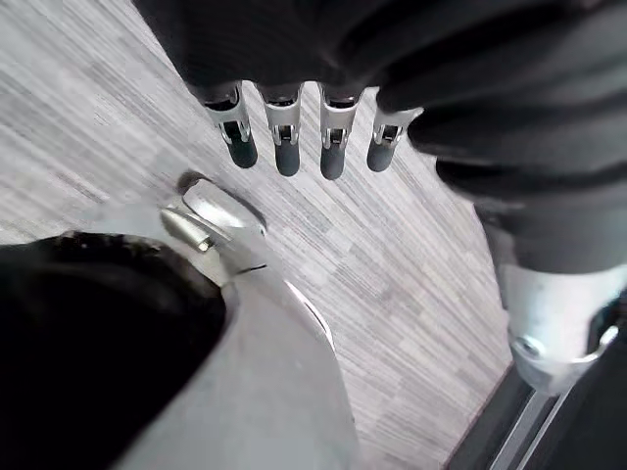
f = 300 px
Pixel (x=441, y=165) is how far from the camera?
(A) 23 mm
(B) 44 mm
(C) 12 mm
(D) 83 mm
D

Find the depth of pixel (x=293, y=180).
(A) 609 mm
(B) 278 mm
A

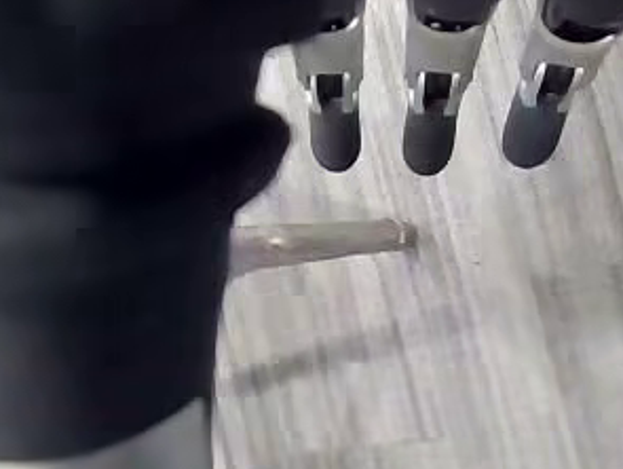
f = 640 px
Pixel (x=81, y=68) is how far from the camera?
(A) 30 mm
(B) 17 mm
(C) 91 mm
(D) 53 mm
D

Find the depth of pixel (x=288, y=199).
(A) 831 mm
(B) 1267 mm
(C) 545 mm
(D) 1933 mm
A

